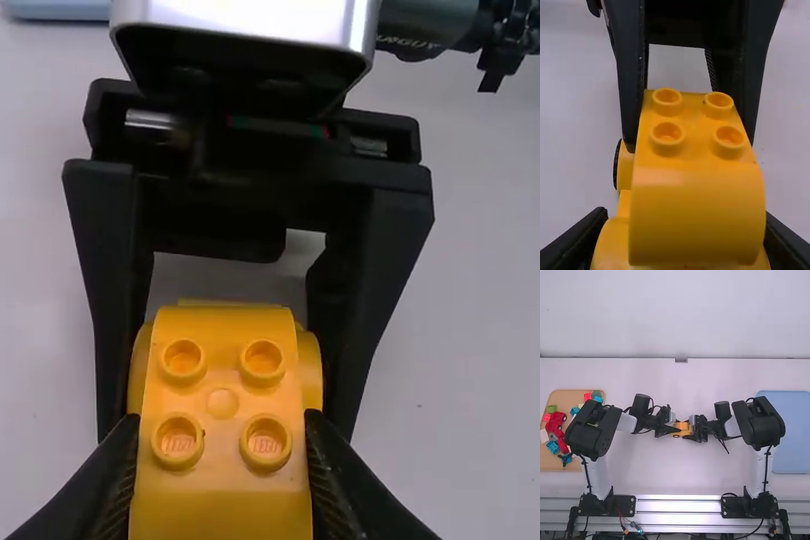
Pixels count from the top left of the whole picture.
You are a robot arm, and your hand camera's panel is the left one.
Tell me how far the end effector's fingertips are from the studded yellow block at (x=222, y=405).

The gap from the gripper tips to the studded yellow block at (x=222, y=405) is around 13mm.

